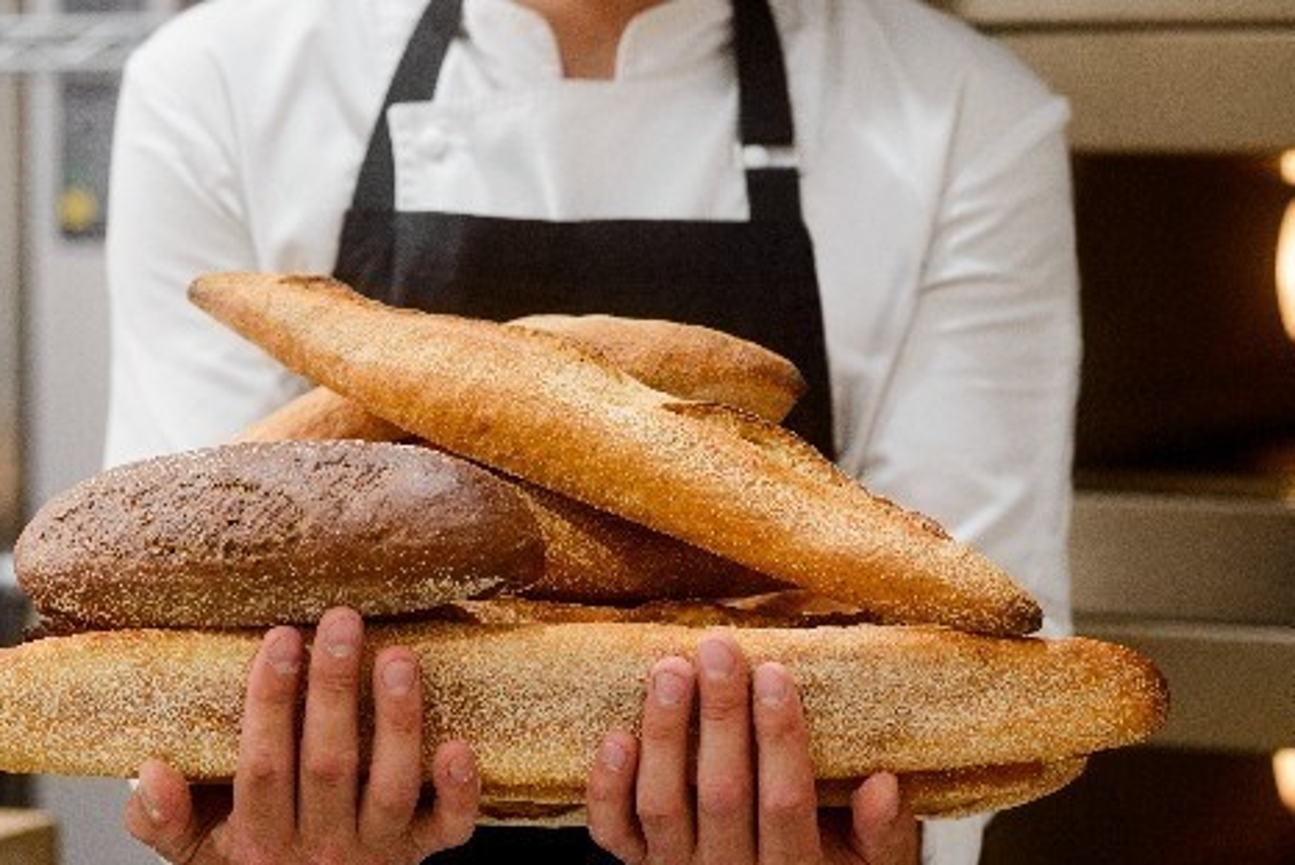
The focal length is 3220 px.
- Quick one: the crusty baguette at (x=623, y=449) or the round dark loaf at (x=276, y=535), which is bigger?
- The crusty baguette.
- How far is it from the crusty baguette at (x=623, y=449) over to the round dark loaf at (x=276, y=535)?
- 0.17 m.
